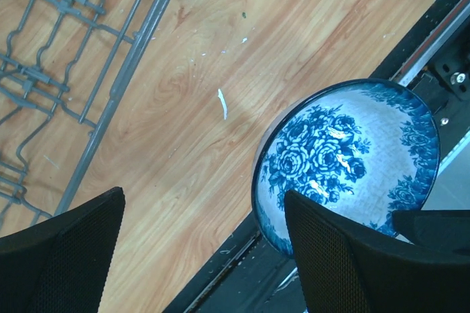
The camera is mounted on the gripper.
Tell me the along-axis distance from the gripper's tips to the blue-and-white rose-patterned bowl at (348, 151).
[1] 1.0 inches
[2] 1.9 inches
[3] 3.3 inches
[2]

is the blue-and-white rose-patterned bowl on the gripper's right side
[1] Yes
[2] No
[1]

